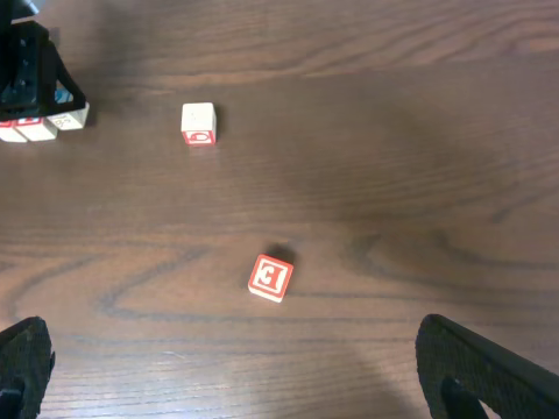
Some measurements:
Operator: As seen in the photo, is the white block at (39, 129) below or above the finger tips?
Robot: above
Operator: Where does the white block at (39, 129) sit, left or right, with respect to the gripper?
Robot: left
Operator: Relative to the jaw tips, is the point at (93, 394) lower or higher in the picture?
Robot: lower
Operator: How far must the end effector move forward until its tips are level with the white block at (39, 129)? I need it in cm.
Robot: 31.7
